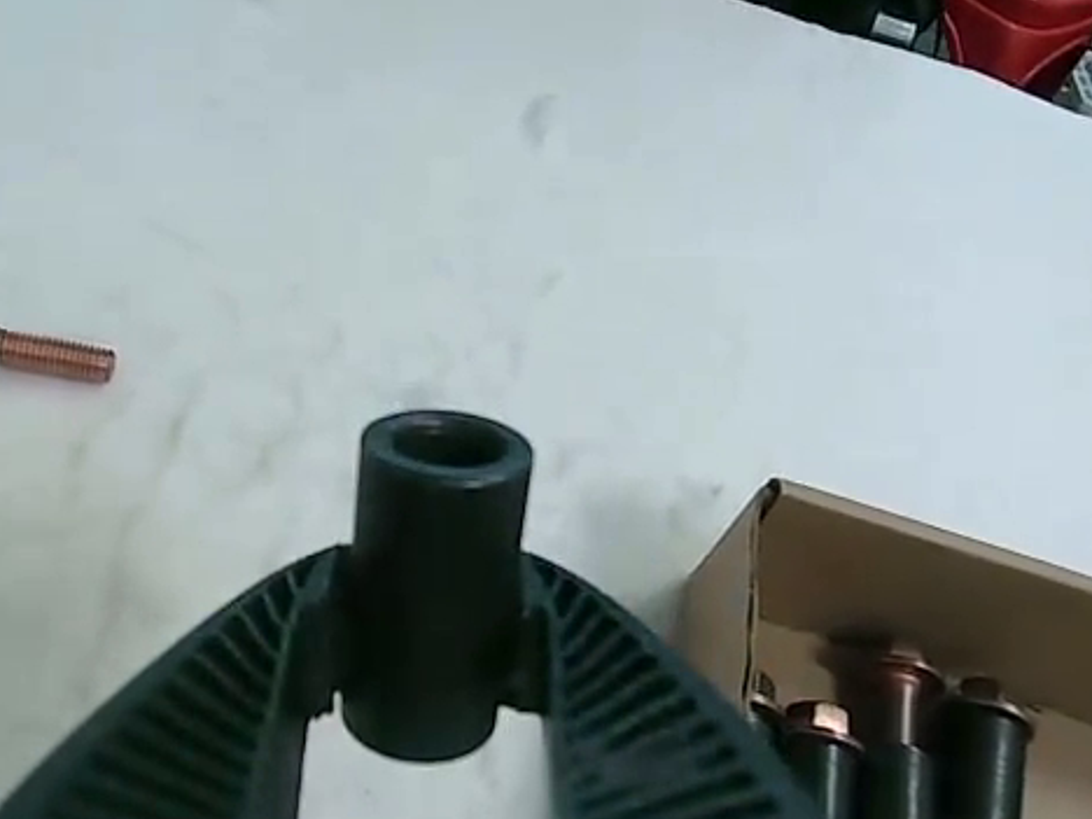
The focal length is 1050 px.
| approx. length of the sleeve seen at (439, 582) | 4 cm |
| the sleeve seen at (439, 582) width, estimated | 2 cm |
